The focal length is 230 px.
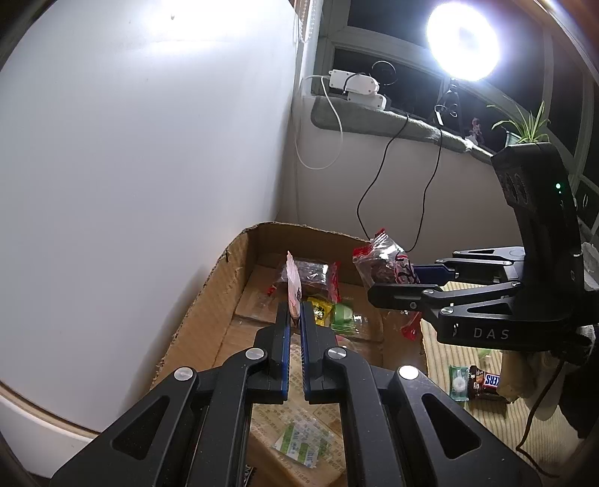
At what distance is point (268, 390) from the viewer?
67 mm

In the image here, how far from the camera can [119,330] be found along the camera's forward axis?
0.11 m

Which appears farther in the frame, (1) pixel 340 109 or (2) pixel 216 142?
(1) pixel 340 109

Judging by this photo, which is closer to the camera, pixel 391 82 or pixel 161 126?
pixel 161 126

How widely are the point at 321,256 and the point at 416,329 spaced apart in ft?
0.44

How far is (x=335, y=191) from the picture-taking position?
569 millimetres

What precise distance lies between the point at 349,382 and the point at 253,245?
8.04 inches

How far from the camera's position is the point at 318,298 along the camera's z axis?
0.744 feet

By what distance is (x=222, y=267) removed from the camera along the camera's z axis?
0.20m

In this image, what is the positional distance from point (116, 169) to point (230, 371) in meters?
0.11

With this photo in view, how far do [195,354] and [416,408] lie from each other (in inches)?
5.98

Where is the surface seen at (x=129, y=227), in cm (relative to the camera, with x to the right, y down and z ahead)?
(-9.7, -1.2, 10.9)

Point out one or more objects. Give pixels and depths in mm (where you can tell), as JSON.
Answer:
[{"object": "small green packet", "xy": [457, 381], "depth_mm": 167}, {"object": "open cardboard box", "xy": [221, 284], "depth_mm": 193}, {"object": "white wall", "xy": [131, 168], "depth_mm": 99}, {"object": "thin pink snack packet", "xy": [294, 288]}, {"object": "dark snack bag", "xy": [314, 275], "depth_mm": 225}]

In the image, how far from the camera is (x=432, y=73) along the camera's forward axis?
2.991 ft

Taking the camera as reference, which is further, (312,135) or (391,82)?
(391,82)

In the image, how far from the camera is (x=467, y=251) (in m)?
0.17

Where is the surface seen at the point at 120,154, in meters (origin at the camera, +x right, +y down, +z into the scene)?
(-0.091, -0.049, 0.087)

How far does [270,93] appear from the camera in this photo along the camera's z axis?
31.1 cm
